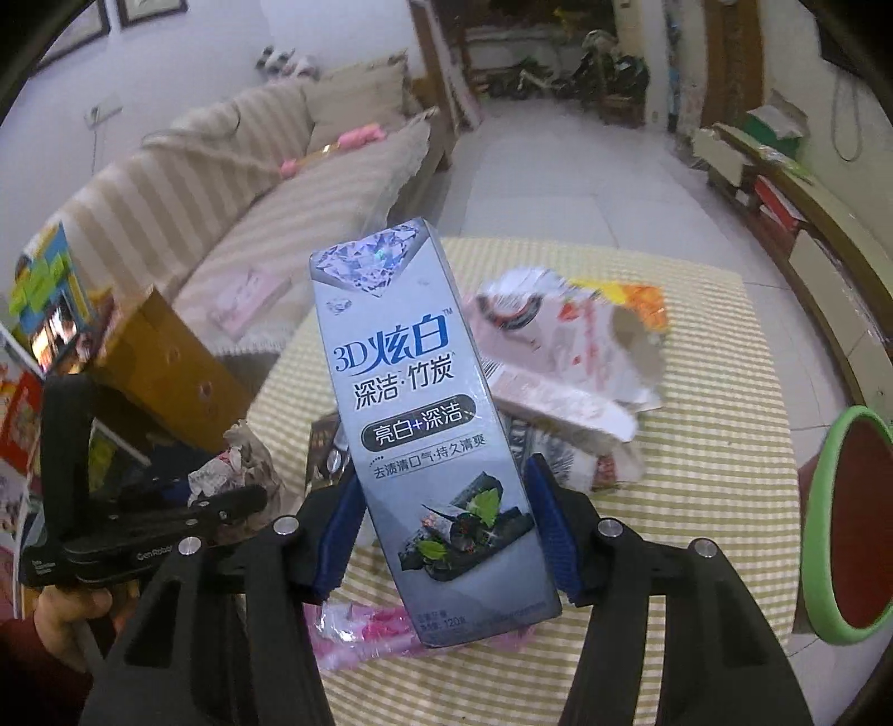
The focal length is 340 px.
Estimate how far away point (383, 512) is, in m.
0.10
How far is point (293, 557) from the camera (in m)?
0.07
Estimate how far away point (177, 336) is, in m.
0.31
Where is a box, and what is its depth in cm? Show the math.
Pixel: (426, 437)
Edge pixels: (354, 460), (496, 414)
Apparent size = sqrt((496 - 354)^2 + (460 - 414)^2) = 149 px
Physical size: about 4.8 cm
Depth = focal length * physical size / apparent size = 340 * 4.8 / 149 = 11.0 cm
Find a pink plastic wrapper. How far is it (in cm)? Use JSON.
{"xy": [349, 634], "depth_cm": 16.6}
